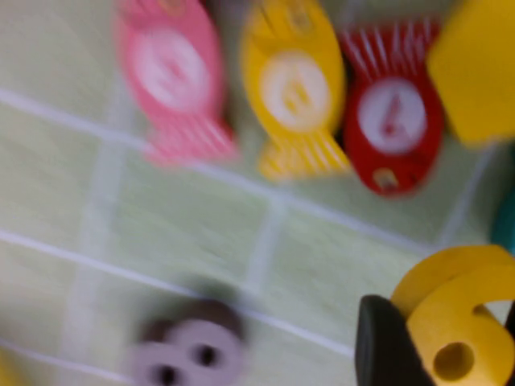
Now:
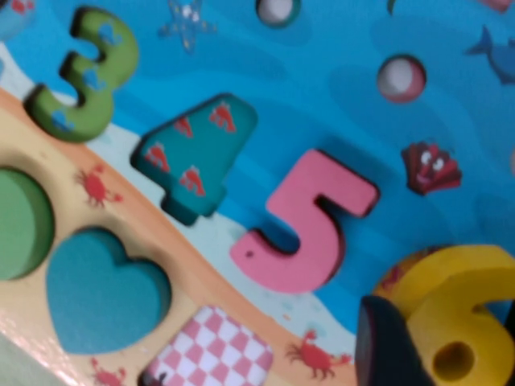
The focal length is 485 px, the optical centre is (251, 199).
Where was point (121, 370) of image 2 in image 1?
out of view
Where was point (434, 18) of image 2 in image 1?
out of view
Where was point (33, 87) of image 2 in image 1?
out of view
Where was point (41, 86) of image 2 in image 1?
out of view
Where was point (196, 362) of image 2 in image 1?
out of view
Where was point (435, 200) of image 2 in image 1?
out of view
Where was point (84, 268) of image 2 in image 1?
out of view
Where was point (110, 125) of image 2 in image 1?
out of view
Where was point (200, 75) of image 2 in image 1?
out of view
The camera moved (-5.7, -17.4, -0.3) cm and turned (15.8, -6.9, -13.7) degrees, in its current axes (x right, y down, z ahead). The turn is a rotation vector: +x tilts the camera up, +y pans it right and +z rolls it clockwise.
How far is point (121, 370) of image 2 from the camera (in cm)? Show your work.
In image 1: out of view, so can't triangulate
Depth by eye ≈ 14.5 cm
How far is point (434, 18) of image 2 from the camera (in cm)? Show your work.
In image 1: out of view, so can't triangulate
Depth by eye ≈ 12.7 cm
